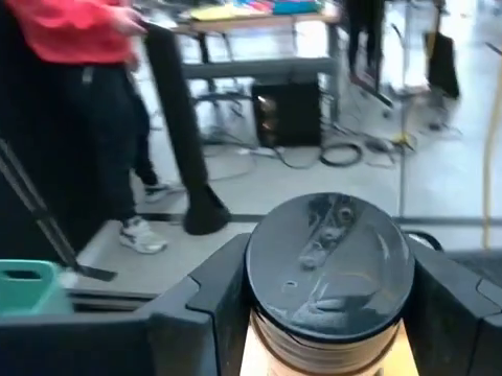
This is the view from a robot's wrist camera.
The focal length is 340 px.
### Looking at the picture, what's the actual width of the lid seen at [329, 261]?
4.1 cm

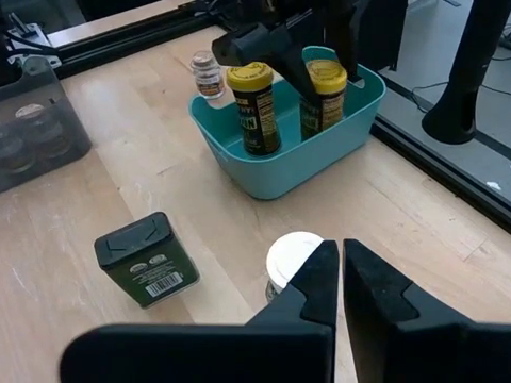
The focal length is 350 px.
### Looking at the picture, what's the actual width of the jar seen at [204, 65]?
3.8 cm

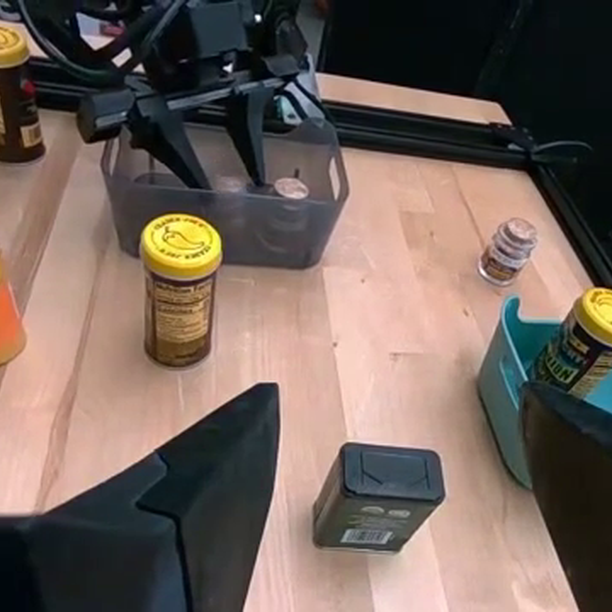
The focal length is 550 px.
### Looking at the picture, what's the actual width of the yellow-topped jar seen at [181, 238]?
4.1 cm

